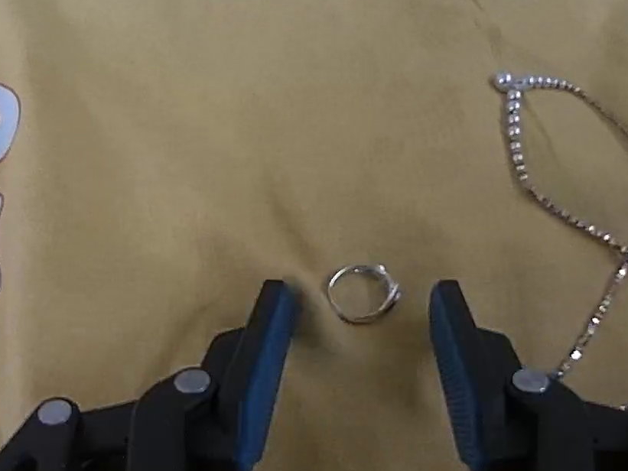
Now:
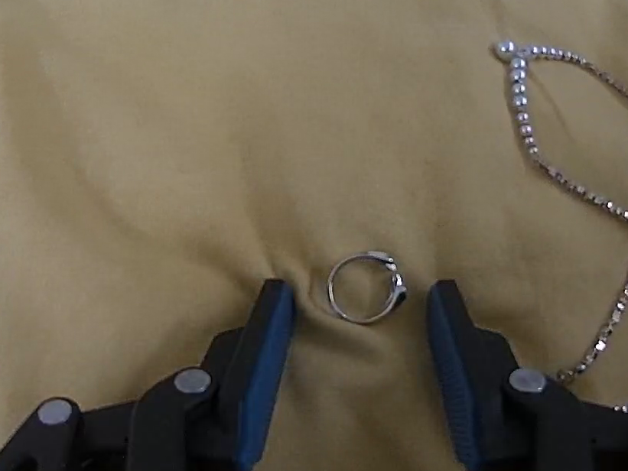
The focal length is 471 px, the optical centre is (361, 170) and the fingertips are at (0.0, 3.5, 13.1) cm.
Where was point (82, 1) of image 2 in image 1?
[110, 26]
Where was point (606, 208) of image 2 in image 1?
[588, 231]
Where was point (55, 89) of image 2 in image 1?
[88, 113]
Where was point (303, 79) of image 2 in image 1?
[312, 105]
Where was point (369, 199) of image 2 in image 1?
[369, 214]
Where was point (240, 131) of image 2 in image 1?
[253, 152]
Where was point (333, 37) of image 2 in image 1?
[341, 66]
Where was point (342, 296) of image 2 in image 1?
[341, 300]
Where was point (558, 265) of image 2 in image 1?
[539, 280]
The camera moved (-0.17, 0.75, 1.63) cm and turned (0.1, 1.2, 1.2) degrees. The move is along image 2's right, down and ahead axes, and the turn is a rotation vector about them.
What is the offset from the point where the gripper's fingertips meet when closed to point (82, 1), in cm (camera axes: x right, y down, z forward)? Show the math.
Match in image 1: (110, 26)
Lens distortion: too large to triangulate
Estimated depth ≈ 14.9 cm
Right of the camera ≈ -10.7 cm
Down from the camera ≈ -6.5 cm
From the fingertips = (right, down, depth) − fingertips = (-10.7, -6.5, 14.9) − (0.0, 3.5, 13.1) = (-10.7, -10.0, 1.8) cm
Between the fingers? no
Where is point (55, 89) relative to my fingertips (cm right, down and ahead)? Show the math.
Match in image 1: (88, 113)
Lens distortion: too large to triangulate
Estimated depth ≈ 12.4 cm
Right of the camera ≈ -9.7 cm
Down from the camera ≈ -2.6 cm
From the fingertips = (right, down, depth) − fingertips = (-9.7, -2.6, 12.4) − (0.0, 3.5, 13.1) = (-9.7, -6.1, -0.7) cm
Between the fingers? no
